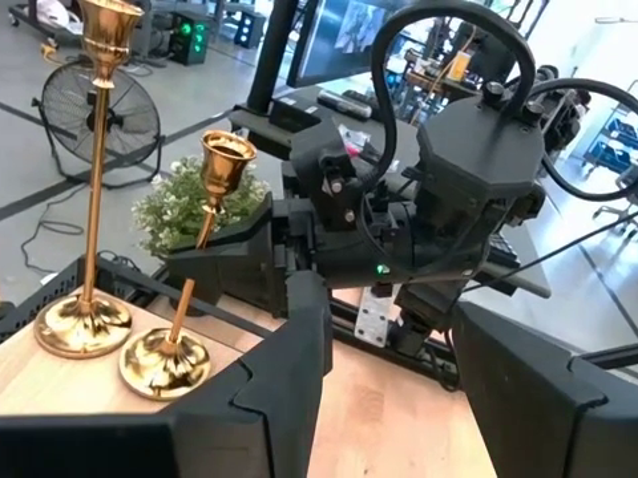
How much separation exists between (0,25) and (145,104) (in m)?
2.466

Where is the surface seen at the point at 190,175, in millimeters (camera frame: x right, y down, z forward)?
(-150, -74, 518)

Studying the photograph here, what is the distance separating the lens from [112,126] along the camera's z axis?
7.478 ft

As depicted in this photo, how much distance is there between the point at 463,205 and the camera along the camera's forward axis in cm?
22.7

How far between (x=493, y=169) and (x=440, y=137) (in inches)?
1.25

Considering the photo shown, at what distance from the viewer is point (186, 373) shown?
1.114 ft

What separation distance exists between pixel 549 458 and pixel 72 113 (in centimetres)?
258.9

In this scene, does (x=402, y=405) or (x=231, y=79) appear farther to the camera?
(x=231, y=79)

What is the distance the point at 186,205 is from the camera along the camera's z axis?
490 millimetres

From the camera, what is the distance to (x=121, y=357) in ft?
1.103

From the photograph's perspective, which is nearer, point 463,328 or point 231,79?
point 463,328

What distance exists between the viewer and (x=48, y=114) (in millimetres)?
2222

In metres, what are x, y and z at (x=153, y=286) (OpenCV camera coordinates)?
(-0.194, 0.056, 0.518)

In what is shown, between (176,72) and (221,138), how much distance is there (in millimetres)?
4389

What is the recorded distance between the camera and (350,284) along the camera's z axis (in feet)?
0.908

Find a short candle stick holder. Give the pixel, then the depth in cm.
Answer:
(200, 239), 29.3 cm

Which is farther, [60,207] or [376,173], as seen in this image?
[60,207]

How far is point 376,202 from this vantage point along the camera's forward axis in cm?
27.3

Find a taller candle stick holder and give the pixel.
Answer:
(95, 199)
